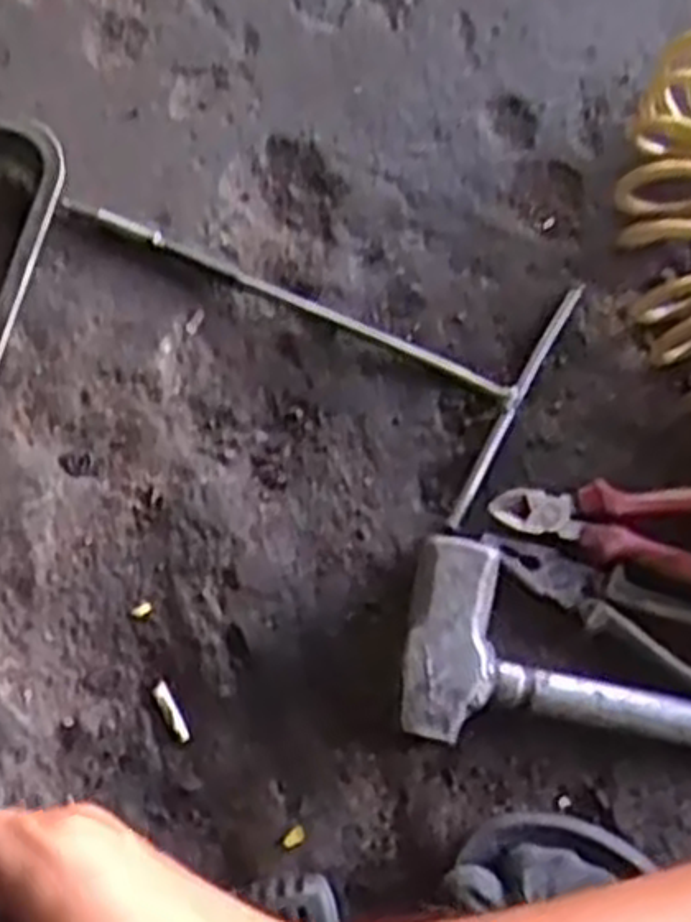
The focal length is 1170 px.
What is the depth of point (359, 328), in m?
0.72
